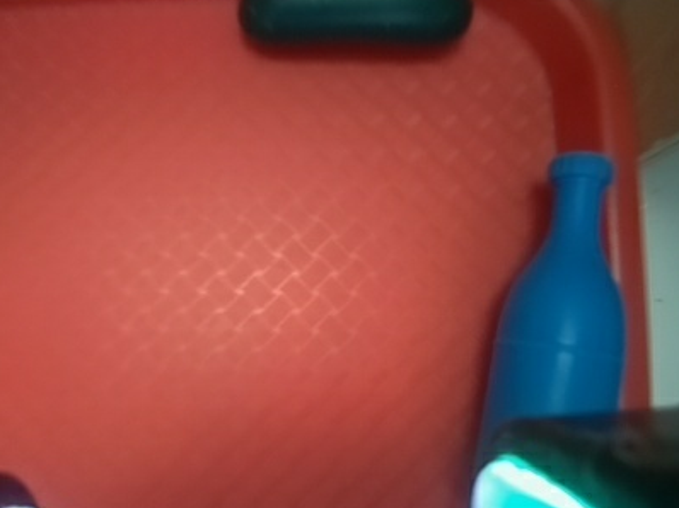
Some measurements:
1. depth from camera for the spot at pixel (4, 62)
about 7.8 inches
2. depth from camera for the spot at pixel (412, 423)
about 7.5 inches
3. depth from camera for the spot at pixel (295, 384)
about 7.4 inches
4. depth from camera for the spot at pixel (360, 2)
about 7.9 inches
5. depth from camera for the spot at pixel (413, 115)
about 8.4 inches
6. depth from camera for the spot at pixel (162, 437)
about 6.9 inches
